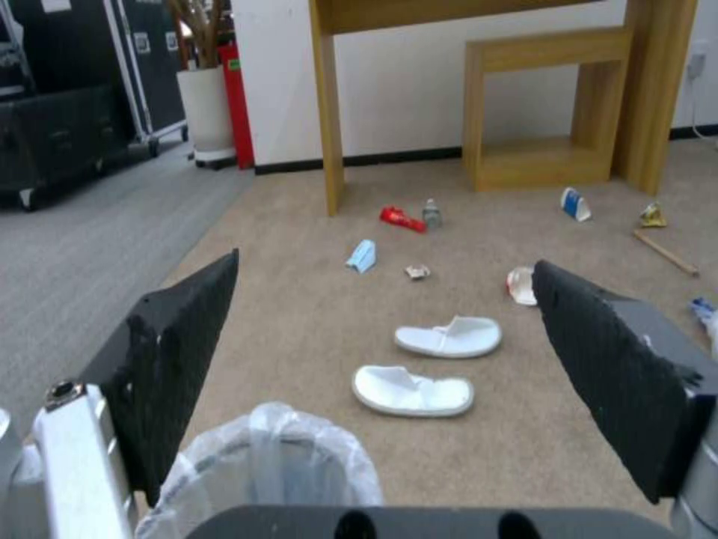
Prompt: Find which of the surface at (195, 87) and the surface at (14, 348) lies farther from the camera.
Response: surface at (195, 87)

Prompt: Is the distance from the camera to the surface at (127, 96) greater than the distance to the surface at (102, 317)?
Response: Yes.

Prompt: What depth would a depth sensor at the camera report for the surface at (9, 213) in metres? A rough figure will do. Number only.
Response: 2.1

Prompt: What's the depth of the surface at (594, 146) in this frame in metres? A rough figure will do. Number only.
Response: 1.7

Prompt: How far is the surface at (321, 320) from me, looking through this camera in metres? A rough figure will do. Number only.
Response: 1.0

